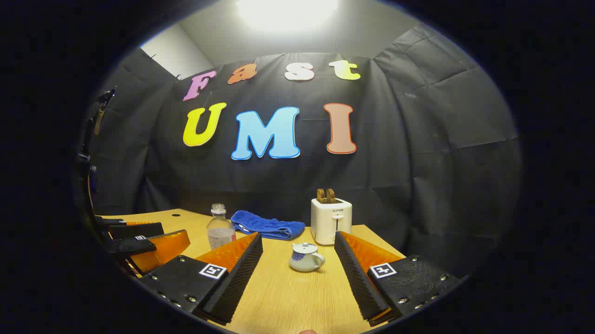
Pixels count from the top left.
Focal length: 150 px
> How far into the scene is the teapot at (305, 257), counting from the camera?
Roughly 284 mm
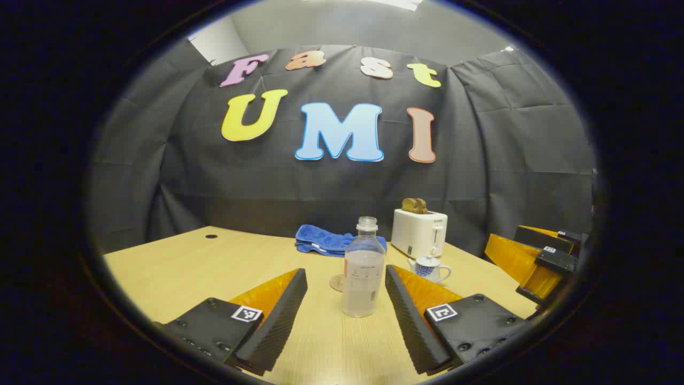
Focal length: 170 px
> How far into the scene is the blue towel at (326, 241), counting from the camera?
Roughly 608 mm
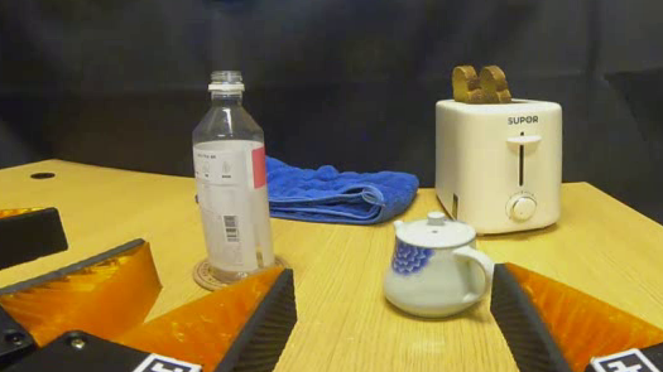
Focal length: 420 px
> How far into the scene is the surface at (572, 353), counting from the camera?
Roughly 85 mm
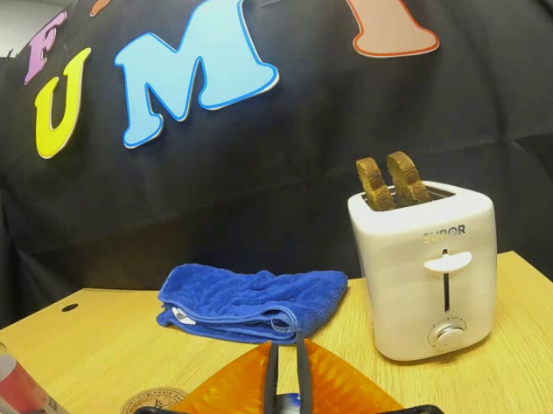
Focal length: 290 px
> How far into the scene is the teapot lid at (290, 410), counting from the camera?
Roughly 70 mm
